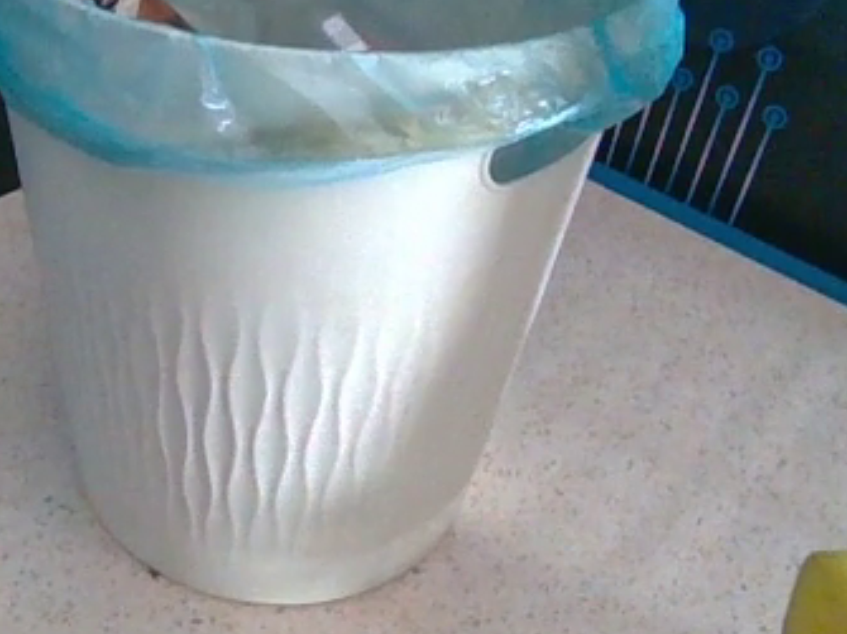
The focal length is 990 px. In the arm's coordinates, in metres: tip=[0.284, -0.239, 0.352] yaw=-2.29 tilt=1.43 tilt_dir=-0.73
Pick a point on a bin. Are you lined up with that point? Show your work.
Bin: pixel (307, 370)
Going straight down, the gripper lands: below the picture
Error right in the picture ≈ 0.017 m
Error up in the picture ≈ 0.211 m
Picture right, in the arm's axes = (cos(yaw), sin(yaw)) = (cos(-2.29), sin(-2.29)) = (-0.659, -0.752)
Picture up, in the arm's axes = (-sin(yaw), cos(yaw)) = (0.752, -0.659)
Move = error right · picture right + error up · picture up = 0.017 · (-0.659, -0.752) + 0.211 · (0.752, -0.659) = (0.147, -0.152) m
Goal = tip + move = (0.284, -0.239) + (0.147, -0.152) = (0.431, -0.391) m
Distance to move = √(0.147² + (-0.152)²) = 0.211 m
Lined up (within 0.02 m)? 0.211 ≥ 0.02, so no
